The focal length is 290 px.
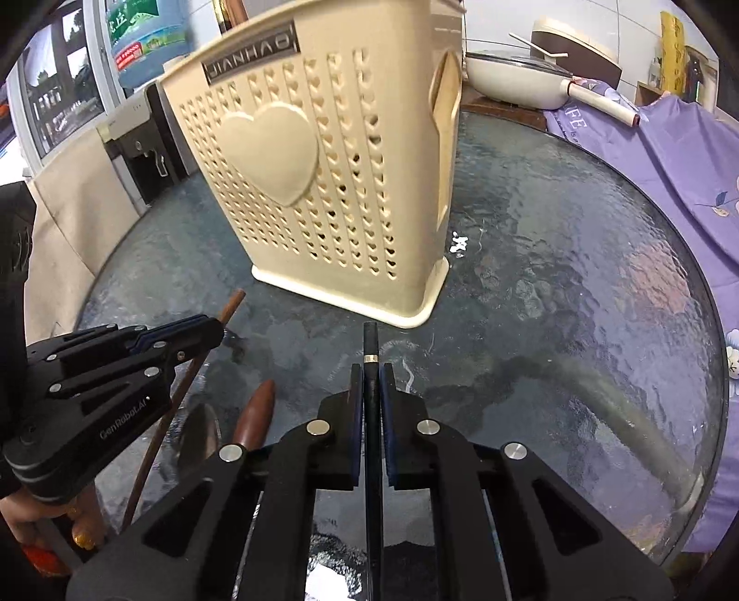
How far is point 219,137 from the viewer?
0.340 ft

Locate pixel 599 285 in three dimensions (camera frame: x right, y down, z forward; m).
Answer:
(0.170, -0.010, 0.159)

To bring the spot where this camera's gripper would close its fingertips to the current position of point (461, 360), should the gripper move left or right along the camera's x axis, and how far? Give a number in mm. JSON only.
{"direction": "right", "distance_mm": 47}

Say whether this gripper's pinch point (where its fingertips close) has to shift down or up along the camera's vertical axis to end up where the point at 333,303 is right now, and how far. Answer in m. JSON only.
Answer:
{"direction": "up", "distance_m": 0.033}

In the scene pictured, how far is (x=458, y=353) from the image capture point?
0.145 m

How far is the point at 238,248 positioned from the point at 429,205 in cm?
19.1

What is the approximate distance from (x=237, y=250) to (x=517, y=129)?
0.477 m

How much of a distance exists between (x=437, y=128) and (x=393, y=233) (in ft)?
0.148

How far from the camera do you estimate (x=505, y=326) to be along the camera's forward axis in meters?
0.151

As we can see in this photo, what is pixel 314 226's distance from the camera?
0.129 meters

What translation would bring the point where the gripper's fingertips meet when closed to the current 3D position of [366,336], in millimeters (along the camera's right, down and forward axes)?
(-2, -18, 10)

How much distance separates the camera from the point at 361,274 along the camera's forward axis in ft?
0.466

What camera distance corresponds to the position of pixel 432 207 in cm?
10.6

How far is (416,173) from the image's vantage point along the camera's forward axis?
8.8cm

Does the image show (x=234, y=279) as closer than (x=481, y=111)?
Yes

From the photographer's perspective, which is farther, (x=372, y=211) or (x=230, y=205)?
(x=230, y=205)

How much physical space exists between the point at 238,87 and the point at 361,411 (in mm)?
128

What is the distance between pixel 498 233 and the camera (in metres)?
0.204

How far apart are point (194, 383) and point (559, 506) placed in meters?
0.190

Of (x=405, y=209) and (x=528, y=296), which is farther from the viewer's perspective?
(x=528, y=296)

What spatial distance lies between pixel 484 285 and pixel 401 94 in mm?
135

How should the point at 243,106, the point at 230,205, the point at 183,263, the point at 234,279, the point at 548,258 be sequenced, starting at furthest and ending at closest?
the point at 183,263, the point at 234,279, the point at 548,258, the point at 230,205, the point at 243,106

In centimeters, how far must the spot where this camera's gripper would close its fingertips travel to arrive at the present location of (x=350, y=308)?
5.0

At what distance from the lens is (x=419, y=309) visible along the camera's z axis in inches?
6.09

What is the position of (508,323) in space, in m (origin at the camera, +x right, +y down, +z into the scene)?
(0.081, 0.015, 0.152)

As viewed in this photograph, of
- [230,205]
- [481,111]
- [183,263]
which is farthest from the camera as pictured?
[481,111]

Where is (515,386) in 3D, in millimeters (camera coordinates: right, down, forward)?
(75, 46, 128)
